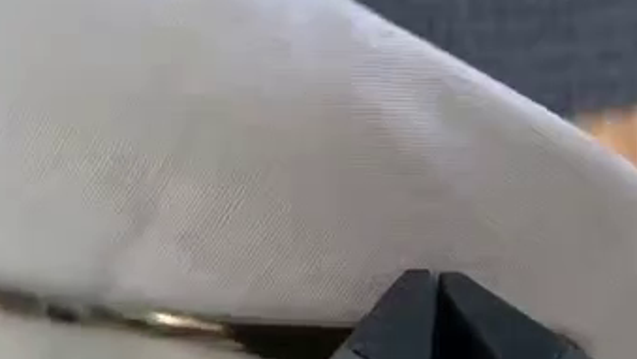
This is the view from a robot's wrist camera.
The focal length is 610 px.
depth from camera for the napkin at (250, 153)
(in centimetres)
~12.0 cm.
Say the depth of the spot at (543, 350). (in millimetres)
~71 mm.
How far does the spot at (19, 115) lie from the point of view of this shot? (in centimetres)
~12.5 cm.
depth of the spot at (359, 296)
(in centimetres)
~11.8 cm.
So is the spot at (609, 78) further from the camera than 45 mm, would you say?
Yes.
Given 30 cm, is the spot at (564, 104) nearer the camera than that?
Yes.
